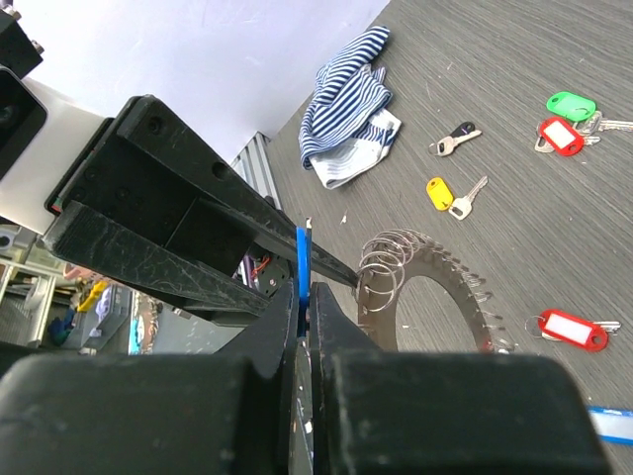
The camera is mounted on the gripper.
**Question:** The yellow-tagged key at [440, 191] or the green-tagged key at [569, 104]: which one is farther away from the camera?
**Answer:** the yellow-tagged key

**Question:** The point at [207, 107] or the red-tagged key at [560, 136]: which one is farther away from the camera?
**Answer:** the point at [207, 107]

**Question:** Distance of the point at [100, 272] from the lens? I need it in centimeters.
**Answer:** 15.4 cm

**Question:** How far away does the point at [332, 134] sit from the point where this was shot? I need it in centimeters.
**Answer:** 60.4 cm

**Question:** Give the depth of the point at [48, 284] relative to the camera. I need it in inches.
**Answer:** 146.0 in

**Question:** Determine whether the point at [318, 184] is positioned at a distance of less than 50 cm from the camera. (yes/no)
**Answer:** no

